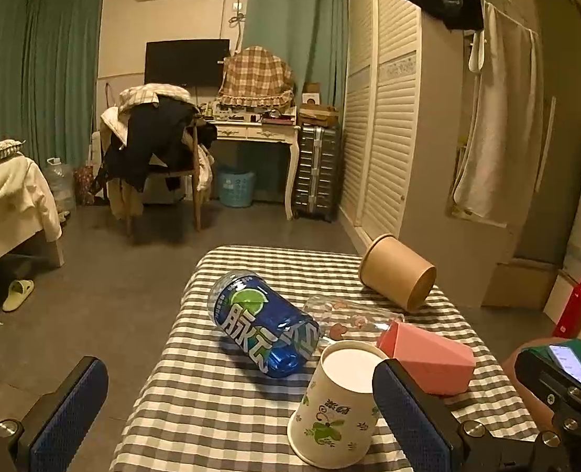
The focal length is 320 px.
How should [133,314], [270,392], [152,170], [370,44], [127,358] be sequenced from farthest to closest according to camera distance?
[370,44], [152,170], [133,314], [127,358], [270,392]

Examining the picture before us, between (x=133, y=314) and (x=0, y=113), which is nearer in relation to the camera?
(x=133, y=314)

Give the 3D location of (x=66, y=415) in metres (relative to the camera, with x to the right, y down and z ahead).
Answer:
(-0.060, 0.049, 0.062)

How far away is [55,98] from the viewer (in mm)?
2480

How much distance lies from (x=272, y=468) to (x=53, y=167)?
2.801 m

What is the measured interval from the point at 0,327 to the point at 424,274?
142.8 centimetres

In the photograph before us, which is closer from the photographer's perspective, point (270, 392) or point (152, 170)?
point (270, 392)

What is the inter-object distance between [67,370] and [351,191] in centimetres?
206.7

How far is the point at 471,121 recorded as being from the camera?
1.187 m

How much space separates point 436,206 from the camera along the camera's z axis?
1304 millimetres

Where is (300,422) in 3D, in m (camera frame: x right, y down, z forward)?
(0.012, 0.136, 0.210)

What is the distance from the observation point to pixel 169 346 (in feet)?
1.001

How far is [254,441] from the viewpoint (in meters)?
0.213

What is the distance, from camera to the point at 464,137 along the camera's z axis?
1.210 m

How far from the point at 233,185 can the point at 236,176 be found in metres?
0.084

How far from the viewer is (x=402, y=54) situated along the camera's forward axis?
4.651ft

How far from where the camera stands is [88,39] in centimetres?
231.3

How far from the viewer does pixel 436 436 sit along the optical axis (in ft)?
0.221

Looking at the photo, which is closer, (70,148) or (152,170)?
(152,170)

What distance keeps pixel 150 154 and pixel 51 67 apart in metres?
2.385

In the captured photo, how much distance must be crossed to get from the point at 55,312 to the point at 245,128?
176.9cm

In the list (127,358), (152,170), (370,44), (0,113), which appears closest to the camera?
(127,358)

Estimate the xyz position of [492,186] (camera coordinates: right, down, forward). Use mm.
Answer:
(892, -236, 1206)
